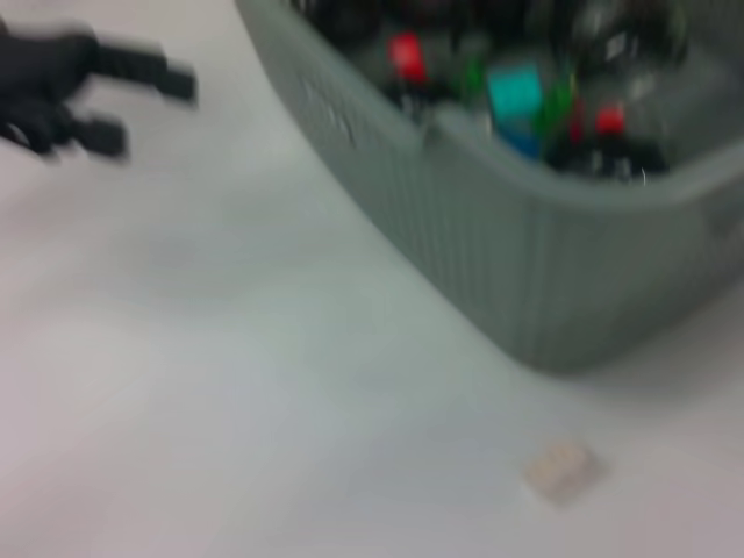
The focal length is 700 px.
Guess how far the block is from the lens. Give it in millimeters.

371 mm

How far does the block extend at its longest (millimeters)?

37 mm

